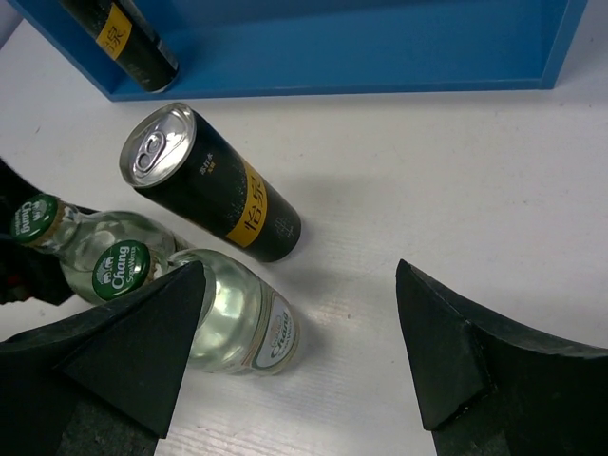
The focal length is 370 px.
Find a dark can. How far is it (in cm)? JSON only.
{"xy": [121, 30], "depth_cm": 37.5}
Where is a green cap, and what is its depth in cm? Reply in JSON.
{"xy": [121, 271], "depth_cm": 14.9}
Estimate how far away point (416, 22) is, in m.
0.388
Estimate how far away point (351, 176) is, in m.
0.340
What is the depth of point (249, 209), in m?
0.248
